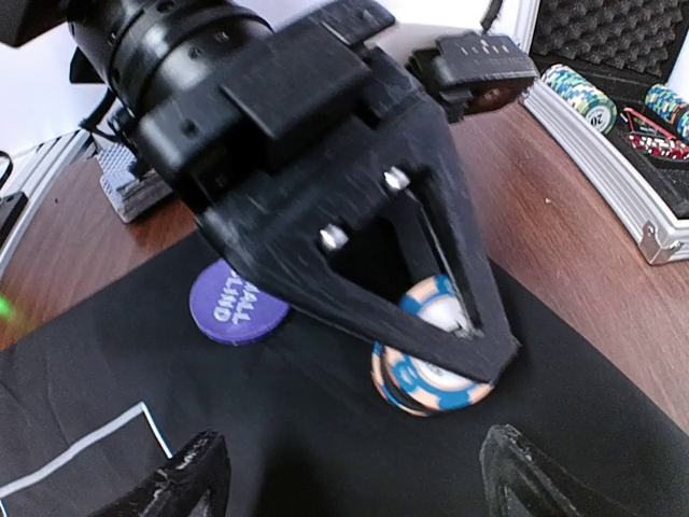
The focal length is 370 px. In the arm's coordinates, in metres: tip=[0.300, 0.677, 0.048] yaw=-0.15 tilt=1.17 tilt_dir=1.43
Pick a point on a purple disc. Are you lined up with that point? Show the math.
Purple disc: pixel (233, 312)
Going straight down, the gripper lands at: (356, 464)
Error right in the picture ≈ -0.050 m
Error up in the picture ≈ 0.059 m
Picture right, in the arm's axes = (cos(yaw), sin(yaw)) = (cos(-0.15), sin(-0.15)) = (0.989, -0.149)
Picture up, in the arm's axes = (-sin(yaw), cos(yaw)) = (0.149, 0.989)
Move = error right × picture right + error up × picture up = -0.050 × (0.989, -0.149) + 0.059 × (0.149, 0.989) = (-0.041, 0.066) m
New position = tip + move = (0.300, 0.677) + (-0.041, 0.066) = (0.259, 0.743) m
Length of the move = √((-0.041)² + 0.066²) = 0.078 m
Lined up (within 0.02 m)? 0.078 ≥ 0.02, so no
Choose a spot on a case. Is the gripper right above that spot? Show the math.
Case: pixel (622, 43)
Going straight down, the gripper lands at: (356, 464)
Error right in the picture ≈ 0.275 m
Error up in the picture ≈ 0.299 m
Picture right, in the arm's axes = (cos(yaw), sin(yaw)) = (cos(-0.15), sin(-0.15)) = (0.989, -0.149)
Picture up, in the arm's axes = (-sin(yaw), cos(yaw)) = (0.149, 0.989)
Move = error right × picture right + error up × picture up = 0.275 × (0.989, -0.149) + 0.299 × (0.149, 0.989) = (0.317, 0.255) m
New position = tip + move = (0.300, 0.677) + (0.317, 0.255) = (0.617, 0.932) m
Length of the move = √(0.317² + 0.255²) = 0.407 m
Lined up (within 0.02 m)? 0.407 ≥ 0.02, so no
